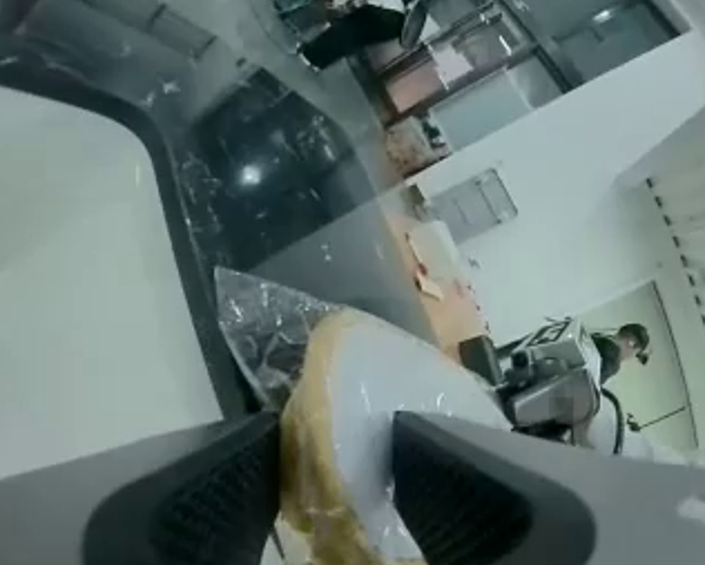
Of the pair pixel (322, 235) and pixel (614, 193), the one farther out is pixel (614, 193).
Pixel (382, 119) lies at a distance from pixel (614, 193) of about 303.5 cm.
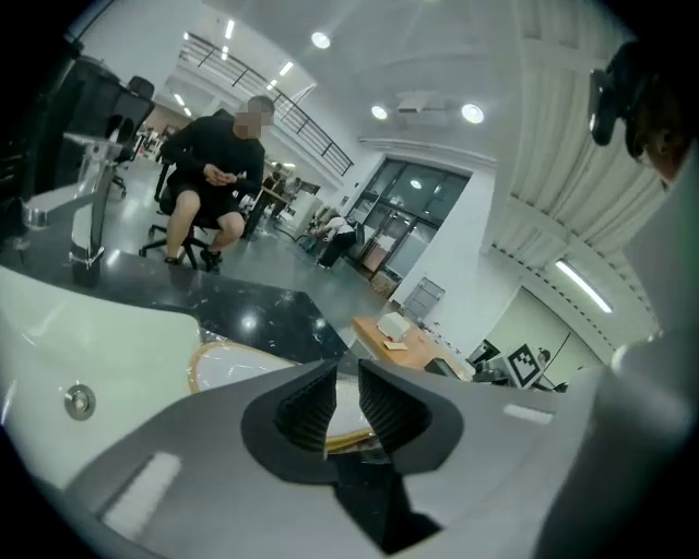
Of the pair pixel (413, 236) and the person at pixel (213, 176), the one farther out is pixel (413, 236).
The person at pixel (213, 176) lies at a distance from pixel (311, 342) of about 100.8 cm.
